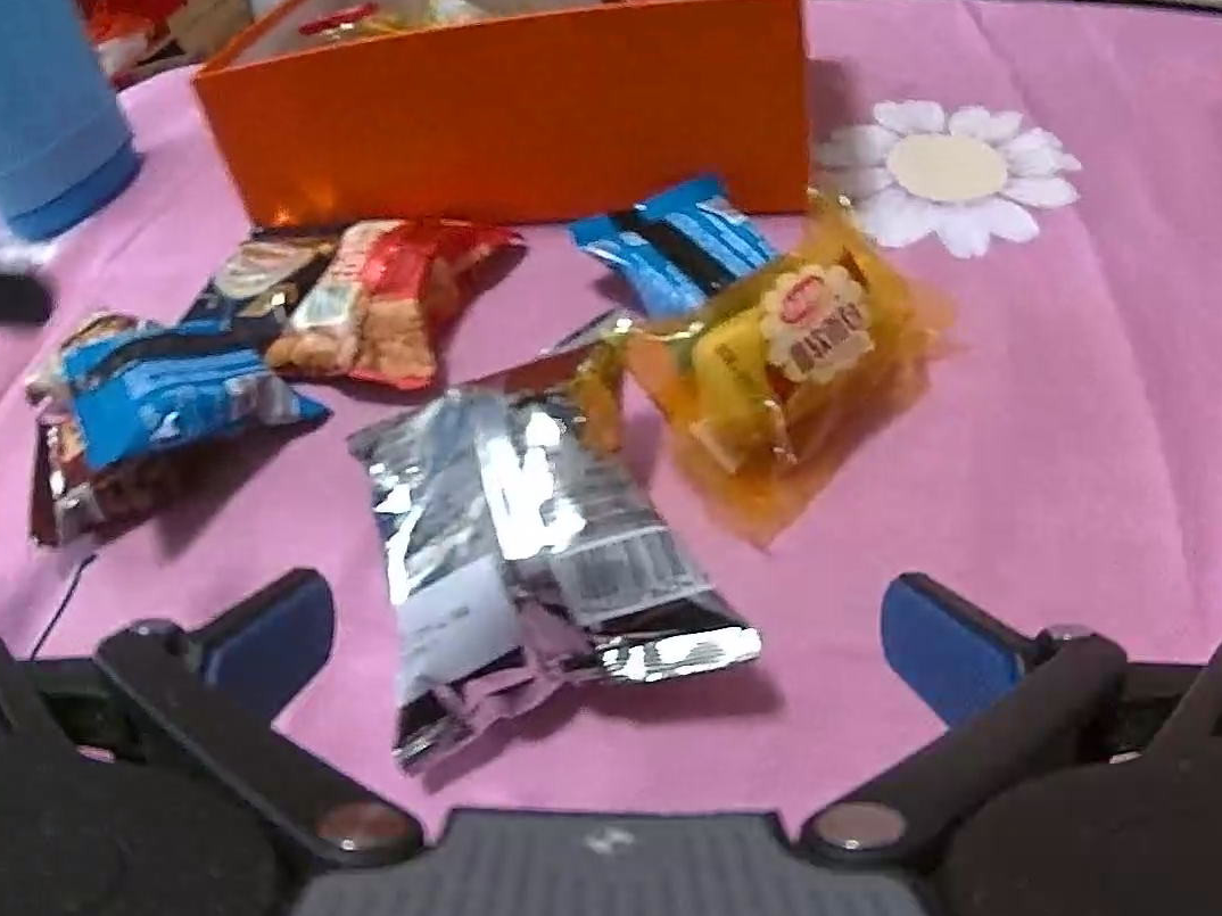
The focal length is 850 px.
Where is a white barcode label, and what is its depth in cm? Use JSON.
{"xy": [624, 574], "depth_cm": 19.7}
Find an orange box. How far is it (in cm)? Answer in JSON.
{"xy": [561, 107], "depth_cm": 33.9}
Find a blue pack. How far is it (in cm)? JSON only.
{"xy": [149, 389], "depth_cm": 27.2}
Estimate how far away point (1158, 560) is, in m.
0.211
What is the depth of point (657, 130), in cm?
34.1
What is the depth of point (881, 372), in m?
0.263
